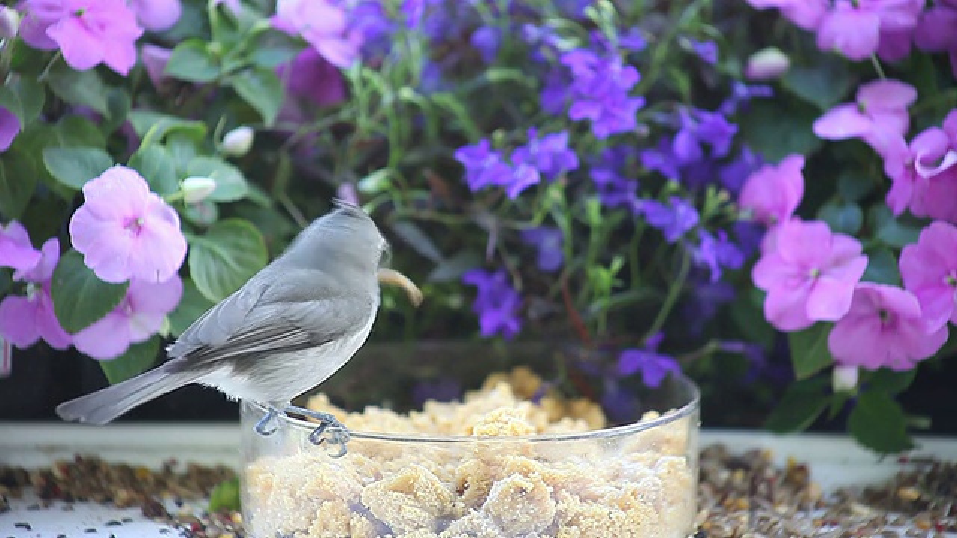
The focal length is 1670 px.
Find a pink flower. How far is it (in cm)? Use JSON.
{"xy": [808, 274], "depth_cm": 69.1}
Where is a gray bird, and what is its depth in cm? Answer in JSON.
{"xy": [275, 329], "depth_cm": 60.5}
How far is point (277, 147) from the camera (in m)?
0.775
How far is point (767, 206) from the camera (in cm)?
73.0
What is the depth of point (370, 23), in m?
0.772
